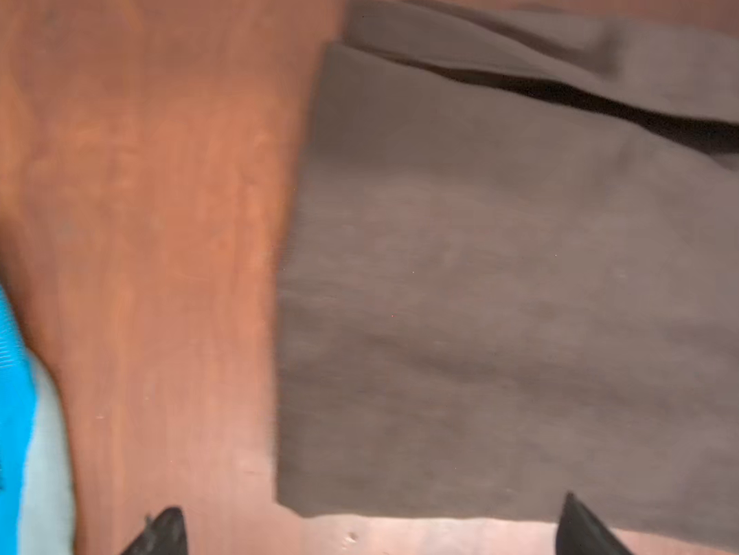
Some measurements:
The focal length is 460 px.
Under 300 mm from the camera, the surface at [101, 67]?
yes

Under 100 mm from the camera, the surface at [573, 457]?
no

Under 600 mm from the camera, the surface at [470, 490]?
yes

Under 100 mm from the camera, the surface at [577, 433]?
no

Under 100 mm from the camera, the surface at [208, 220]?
no

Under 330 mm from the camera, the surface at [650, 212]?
yes

